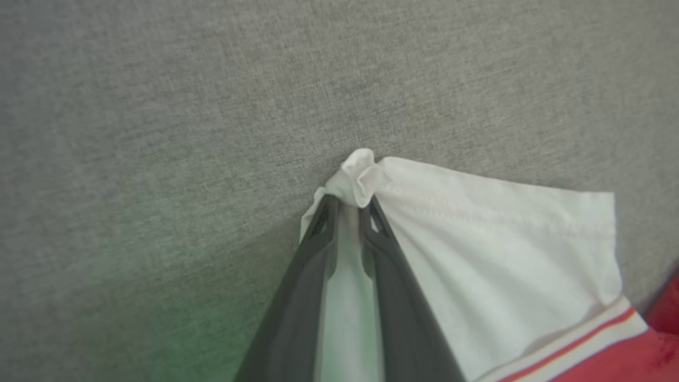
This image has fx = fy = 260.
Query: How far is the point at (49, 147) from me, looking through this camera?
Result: 8 cm.
